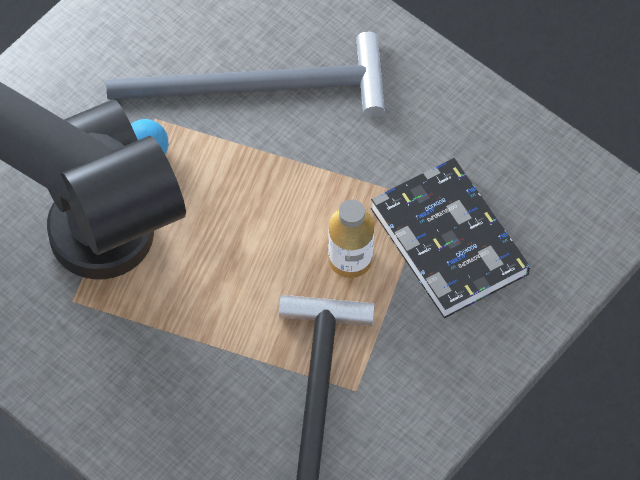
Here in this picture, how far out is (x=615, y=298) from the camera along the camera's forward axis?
11.707ft

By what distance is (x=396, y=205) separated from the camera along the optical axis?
2.65 metres

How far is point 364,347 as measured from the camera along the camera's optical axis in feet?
8.49

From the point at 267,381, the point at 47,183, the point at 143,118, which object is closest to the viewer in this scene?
the point at 47,183

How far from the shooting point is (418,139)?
2.72m

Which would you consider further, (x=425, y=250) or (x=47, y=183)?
(x=425, y=250)

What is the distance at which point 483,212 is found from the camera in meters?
2.65

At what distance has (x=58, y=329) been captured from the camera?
259.8cm

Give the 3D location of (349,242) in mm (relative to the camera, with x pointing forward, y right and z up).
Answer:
(2559, 34, -3)

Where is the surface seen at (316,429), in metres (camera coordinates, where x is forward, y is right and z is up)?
(2.510, -0.004, -0.214)

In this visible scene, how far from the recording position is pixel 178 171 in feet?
8.86

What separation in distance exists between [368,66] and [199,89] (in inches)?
8.30

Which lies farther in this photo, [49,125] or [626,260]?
[626,260]

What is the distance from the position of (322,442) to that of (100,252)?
0.36 m

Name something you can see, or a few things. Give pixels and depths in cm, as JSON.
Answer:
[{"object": "hammer", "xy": [320, 366], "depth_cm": 254.7}, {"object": "bottle", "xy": [351, 240], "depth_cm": 255.7}]

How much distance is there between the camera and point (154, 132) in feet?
8.74

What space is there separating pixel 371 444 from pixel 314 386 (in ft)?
0.30

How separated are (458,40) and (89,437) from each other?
148.4cm
